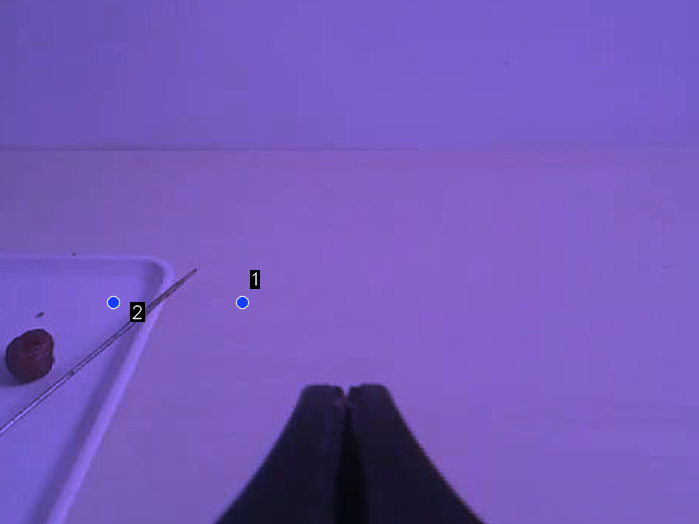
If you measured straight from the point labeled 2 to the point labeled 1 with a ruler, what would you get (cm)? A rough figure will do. 8cm
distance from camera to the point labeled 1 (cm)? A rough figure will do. 49cm
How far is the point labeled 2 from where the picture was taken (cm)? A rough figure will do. 49cm
